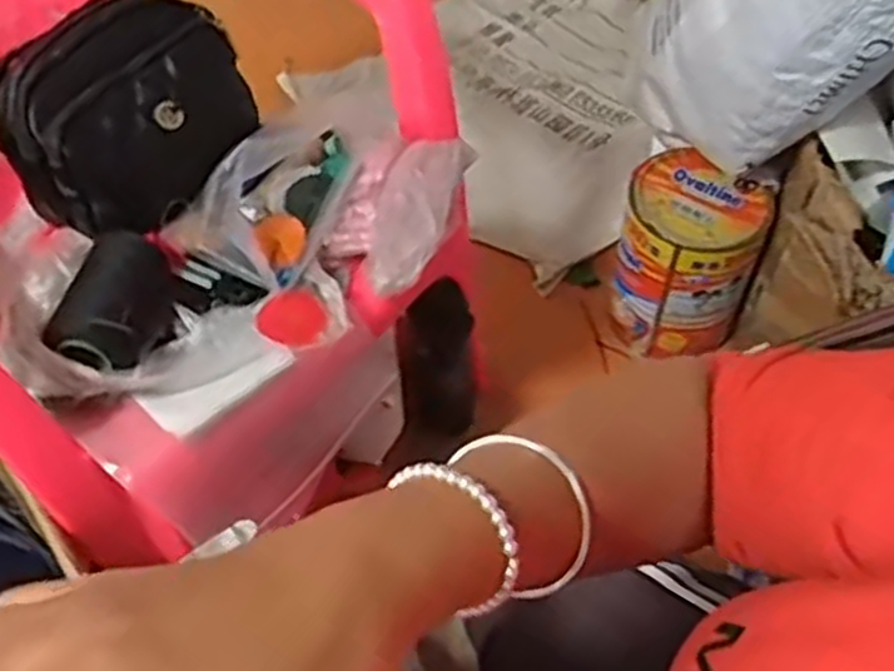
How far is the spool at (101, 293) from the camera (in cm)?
71.7
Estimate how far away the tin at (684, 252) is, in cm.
106.0
